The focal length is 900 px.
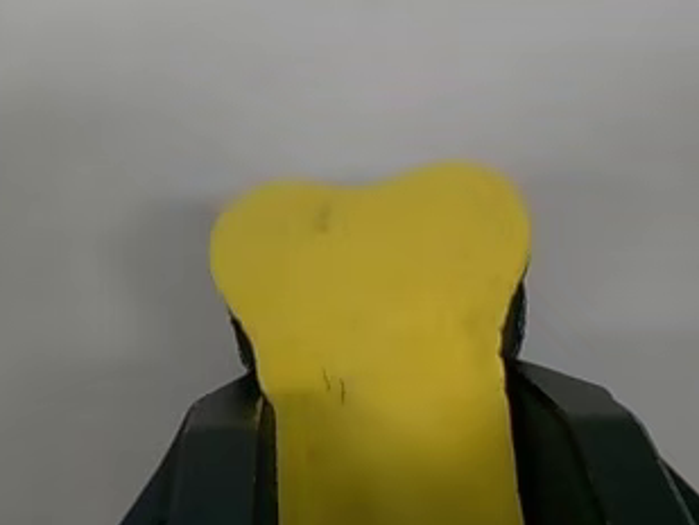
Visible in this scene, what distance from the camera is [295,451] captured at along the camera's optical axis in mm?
85

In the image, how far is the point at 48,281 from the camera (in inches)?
4.58

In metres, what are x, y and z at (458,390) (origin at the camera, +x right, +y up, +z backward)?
(0.011, -0.013, -0.088)

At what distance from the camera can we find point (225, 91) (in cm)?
13.0

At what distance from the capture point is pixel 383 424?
0.283 feet

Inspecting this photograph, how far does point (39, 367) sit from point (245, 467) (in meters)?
0.047

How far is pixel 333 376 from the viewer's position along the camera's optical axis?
0.292 ft

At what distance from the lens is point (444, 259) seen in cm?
9.6

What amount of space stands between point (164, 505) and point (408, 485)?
0.92 inches

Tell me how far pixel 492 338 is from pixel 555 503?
1.9 centimetres

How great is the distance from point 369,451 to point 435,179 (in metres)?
0.033

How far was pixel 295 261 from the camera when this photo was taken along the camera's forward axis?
0.318 feet

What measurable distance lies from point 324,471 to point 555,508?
0.021 metres

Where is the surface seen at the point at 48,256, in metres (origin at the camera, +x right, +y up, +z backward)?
(-0.040, 0.001, -0.118)

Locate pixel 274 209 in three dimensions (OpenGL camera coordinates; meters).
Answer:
(-0.009, 0.006, -0.102)

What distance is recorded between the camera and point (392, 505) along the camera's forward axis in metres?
0.082

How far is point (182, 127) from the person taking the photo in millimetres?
127
